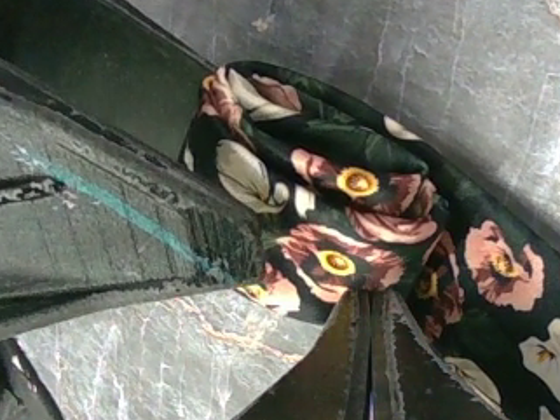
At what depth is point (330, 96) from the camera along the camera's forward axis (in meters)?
0.15

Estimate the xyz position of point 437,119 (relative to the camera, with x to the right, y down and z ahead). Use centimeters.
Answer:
(3.2, -1.8, 14.9)

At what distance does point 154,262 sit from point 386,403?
0.06 meters

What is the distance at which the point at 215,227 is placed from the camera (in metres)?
0.13

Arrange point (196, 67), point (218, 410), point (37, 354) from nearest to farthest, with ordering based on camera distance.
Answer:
point (196, 67) → point (218, 410) → point (37, 354)

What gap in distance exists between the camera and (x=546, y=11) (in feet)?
0.43

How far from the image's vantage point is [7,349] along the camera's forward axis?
0.29 metres

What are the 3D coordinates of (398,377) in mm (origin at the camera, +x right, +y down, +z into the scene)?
(15, 22, 96)

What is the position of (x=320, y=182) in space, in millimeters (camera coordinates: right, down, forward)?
(7, -5, 133)

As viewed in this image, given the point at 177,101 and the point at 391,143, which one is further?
the point at 177,101

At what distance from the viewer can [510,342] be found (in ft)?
0.43

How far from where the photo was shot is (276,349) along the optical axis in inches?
7.44

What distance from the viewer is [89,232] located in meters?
0.13

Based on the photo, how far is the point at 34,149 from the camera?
121 mm

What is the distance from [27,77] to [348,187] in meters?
0.05

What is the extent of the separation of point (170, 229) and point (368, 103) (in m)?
0.06

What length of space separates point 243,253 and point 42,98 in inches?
1.58

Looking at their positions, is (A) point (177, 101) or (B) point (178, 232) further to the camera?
(A) point (177, 101)

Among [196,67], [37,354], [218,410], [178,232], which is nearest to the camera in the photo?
[178,232]

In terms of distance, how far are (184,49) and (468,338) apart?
85 mm

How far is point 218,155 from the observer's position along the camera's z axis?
14.5cm

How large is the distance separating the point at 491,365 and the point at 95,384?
0.514 ft

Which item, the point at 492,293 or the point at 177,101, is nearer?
the point at 492,293
